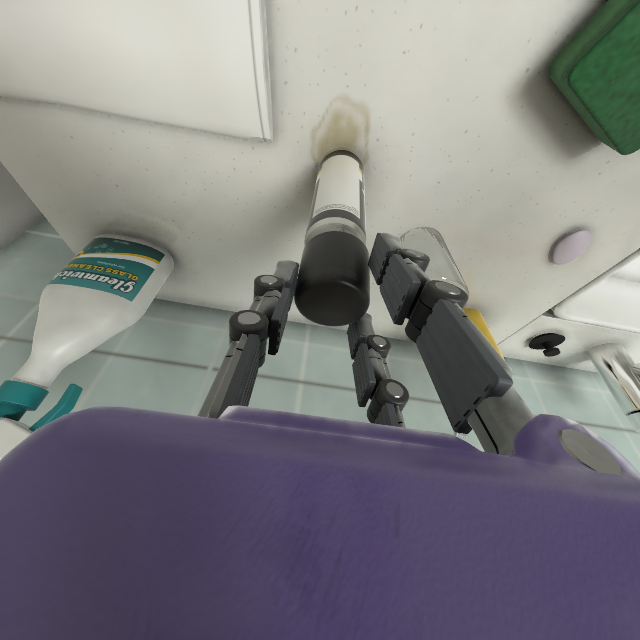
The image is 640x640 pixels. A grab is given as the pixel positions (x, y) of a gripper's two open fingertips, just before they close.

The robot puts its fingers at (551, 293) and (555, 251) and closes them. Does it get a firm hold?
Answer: No

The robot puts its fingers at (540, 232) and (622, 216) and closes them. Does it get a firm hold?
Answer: No

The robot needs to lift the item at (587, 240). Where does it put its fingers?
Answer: [[541, 252], [598, 239]]

